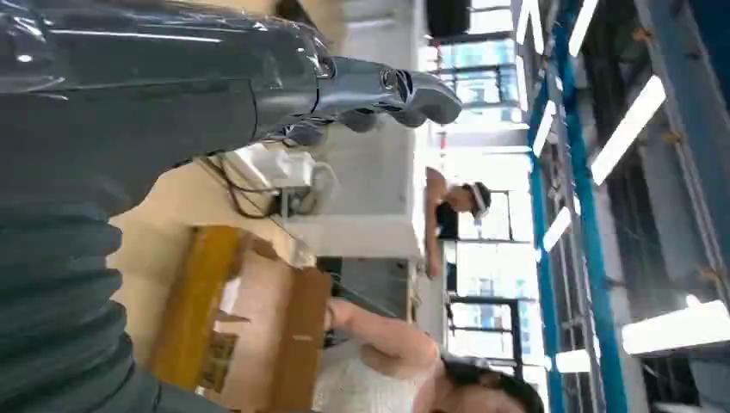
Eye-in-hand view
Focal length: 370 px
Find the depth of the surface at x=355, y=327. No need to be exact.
Around 95 cm
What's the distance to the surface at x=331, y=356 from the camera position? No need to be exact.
Around 101 cm
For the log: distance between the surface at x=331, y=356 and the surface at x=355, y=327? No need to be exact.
Around 13 cm
